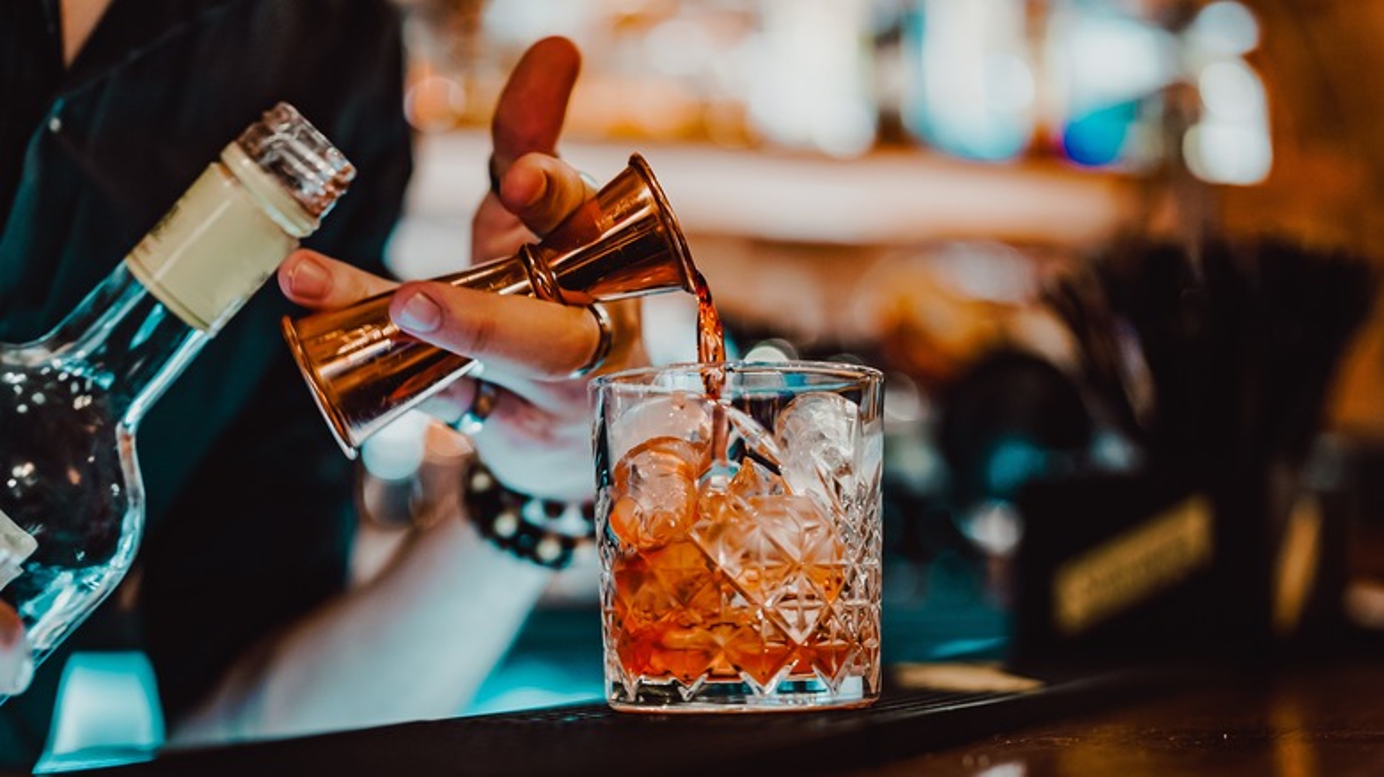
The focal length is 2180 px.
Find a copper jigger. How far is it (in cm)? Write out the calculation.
Pixel: (545, 268)
Opposite edges: (311, 389), (673, 219)
Size in pixels = √((673 - 311)² + (389 - 219)²) = 400 px
True size ≈ 10.9 cm
Depth = focal length × true size / size in pixels = 2180 × 10.9 / 400 = 59.4 cm
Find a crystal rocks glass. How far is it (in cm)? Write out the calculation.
Pixel: (739, 536)
Opposite edges: (739, 710), (742, 362)
Size in pixels = √((742 - 739)² + (710 - 362)²) = 348 px
True size ≈ 9.2 cm
Depth = focal length × true size / size in pixels = 2180 × 9.2 / 348 = 57.6 cm
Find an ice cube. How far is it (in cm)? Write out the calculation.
Pixel: (820, 449)
Opposite edges: (811, 392), (829, 513)
Size in pixels = √((829 - 811)² + (513 - 392)²) = 122 px
True size ≈ 3.3 cm
Depth = focal length × true size / size in pixels = 2180 × 3.3 / 122 = 59.0 cm
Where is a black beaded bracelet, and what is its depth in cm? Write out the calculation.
Pixel: (527, 520)
Opposite edges: (463, 494), (589, 541)
Size in pixels = √((589 - 463)² + (541 - 494)²) = 134 px
True size ≈ 4.9 cm
Depth = focal length × true size / size in pixels = 2180 × 4.9 / 134 = 79.7 cm
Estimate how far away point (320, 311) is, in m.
0.59
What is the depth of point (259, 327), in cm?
83.8
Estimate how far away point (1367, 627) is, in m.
0.95
